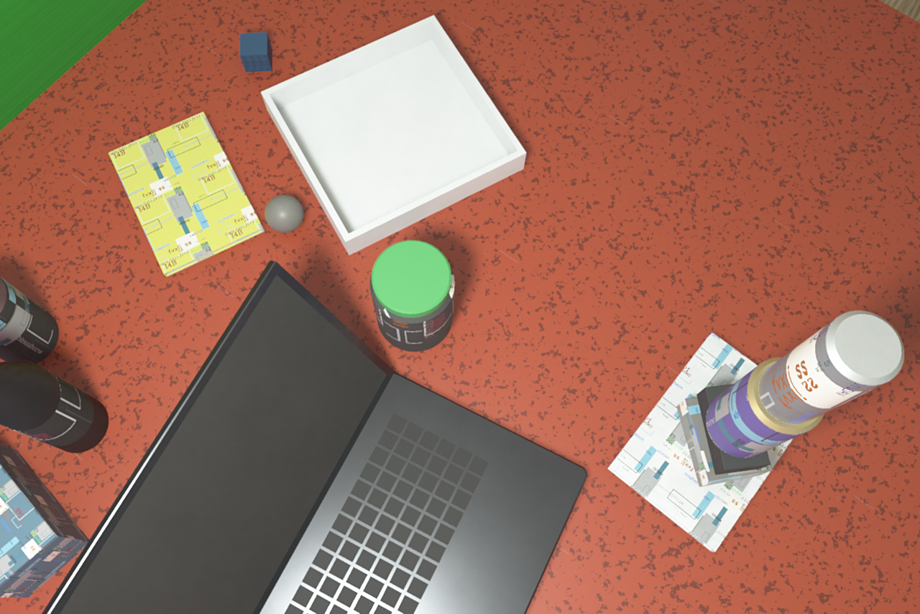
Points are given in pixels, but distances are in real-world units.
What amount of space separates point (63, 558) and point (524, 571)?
1.471 ft

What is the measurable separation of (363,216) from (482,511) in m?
0.359

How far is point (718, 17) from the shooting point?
105.2 cm

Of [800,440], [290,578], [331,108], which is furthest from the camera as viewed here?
[331,108]

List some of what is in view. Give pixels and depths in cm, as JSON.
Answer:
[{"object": "tray", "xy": [393, 133], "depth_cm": 98.0}, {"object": "jar", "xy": [412, 295], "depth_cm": 78.2}]

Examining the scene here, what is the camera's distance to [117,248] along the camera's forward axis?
92.4 cm

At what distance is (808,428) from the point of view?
2.192 ft

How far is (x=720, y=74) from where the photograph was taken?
1.022 m

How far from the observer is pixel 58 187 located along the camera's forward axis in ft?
3.114

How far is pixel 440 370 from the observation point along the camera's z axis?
0.883m

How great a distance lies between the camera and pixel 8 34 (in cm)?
114.3

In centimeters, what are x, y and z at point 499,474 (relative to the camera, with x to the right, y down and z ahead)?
(4.0, 17.1, 83.4)

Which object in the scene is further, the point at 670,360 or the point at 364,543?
the point at 670,360

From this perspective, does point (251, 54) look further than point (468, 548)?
Yes

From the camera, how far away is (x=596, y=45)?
1033mm

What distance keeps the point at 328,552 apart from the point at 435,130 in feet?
1.636

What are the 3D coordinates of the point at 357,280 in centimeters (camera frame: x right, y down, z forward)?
(-11.5, -3.0, 91.7)

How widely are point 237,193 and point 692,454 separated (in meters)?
0.580
